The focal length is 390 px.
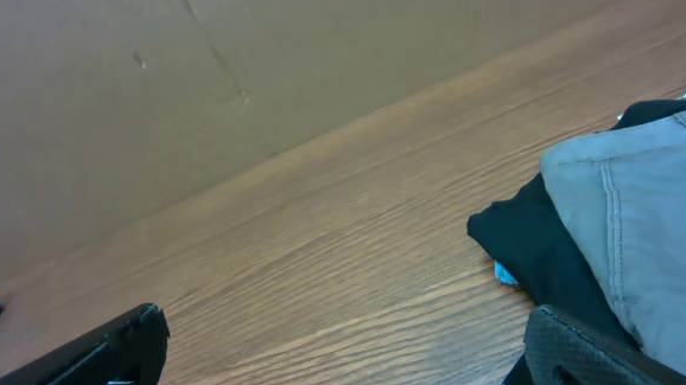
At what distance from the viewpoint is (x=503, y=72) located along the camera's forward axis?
540 mm

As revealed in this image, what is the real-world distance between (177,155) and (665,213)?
0.605 m

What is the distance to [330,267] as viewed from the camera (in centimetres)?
37.4

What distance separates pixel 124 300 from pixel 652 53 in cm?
69.6

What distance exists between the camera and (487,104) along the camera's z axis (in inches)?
19.37

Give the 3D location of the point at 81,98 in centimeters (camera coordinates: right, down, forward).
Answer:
(-37.7, -13.5, 54.9)

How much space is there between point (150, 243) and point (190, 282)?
0.551ft

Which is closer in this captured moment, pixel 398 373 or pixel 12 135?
pixel 398 373

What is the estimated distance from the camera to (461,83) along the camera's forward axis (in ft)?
1.864

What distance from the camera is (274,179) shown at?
1.880 ft

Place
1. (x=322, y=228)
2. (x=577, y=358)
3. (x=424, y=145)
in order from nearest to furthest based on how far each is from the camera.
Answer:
(x=577, y=358) → (x=322, y=228) → (x=424, y=145)

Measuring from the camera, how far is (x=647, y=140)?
0.287 metres

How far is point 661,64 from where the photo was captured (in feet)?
1.342

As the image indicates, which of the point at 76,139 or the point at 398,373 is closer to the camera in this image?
the point at 398,373

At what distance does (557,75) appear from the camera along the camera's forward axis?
477 mm

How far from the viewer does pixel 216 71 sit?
557mm

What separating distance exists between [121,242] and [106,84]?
249mm

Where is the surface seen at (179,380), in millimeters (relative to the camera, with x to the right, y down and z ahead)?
(-143, 166, 340)

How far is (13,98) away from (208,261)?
0.373m

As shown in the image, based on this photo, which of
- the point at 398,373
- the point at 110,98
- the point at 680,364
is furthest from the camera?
the point at 110,98

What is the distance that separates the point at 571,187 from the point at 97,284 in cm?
59.3

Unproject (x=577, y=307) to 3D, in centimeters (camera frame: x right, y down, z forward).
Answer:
(13.3, 6.5, 21.7)

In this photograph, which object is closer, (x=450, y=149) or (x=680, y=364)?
(x=680, y=364)
